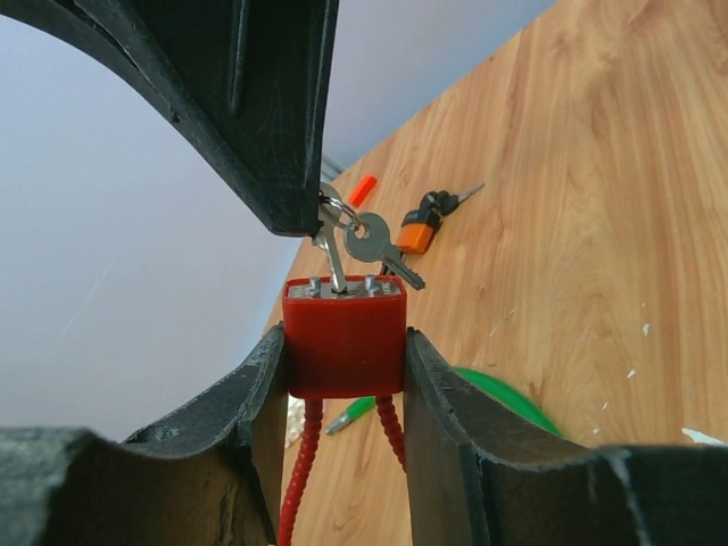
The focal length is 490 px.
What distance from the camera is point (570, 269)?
1.082ft

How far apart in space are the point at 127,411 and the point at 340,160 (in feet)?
2.943

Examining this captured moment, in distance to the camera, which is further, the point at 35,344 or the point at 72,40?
the point at 35,344

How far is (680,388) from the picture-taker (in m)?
0.231

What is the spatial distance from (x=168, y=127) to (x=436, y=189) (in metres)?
0.478

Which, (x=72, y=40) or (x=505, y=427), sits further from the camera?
(x=72, y=40)

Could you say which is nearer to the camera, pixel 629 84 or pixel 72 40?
pixel 72 40

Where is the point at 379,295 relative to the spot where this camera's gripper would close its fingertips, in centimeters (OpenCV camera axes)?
(0.8, -1.3, -1.9)

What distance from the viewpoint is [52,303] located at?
61.2 centimetres

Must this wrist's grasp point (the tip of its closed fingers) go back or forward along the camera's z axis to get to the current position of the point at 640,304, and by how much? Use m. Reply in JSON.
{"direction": "forward", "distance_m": 0.124}

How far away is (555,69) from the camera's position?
0.498 metres

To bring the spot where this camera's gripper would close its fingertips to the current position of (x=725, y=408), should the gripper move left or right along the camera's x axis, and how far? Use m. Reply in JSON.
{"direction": "right", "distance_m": 0.160}

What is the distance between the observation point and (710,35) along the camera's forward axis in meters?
0.349

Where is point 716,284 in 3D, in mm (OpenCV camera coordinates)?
(176, 6, 246)

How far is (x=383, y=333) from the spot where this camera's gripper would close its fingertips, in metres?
0.021

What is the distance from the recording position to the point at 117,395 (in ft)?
2.050

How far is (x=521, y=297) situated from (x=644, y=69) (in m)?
0.209

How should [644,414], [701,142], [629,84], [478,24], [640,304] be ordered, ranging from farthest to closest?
[478,24], [629,84], [701,142], [640,304], [644,414]

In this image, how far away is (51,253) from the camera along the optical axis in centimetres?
62.9

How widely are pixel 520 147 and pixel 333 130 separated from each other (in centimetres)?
49.2

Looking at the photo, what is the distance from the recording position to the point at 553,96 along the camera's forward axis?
1.547ft

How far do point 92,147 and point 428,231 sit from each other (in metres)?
0.521

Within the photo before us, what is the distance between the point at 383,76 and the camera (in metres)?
0.776

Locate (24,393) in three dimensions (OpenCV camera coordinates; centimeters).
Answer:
(-40.0, 14.1, 56.6)

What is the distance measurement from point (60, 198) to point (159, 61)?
649 mm

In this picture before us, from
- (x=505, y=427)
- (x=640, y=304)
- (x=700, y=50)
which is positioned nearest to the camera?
(x=505, y=427)

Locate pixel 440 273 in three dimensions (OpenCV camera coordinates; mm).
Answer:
(70, 1, 452)
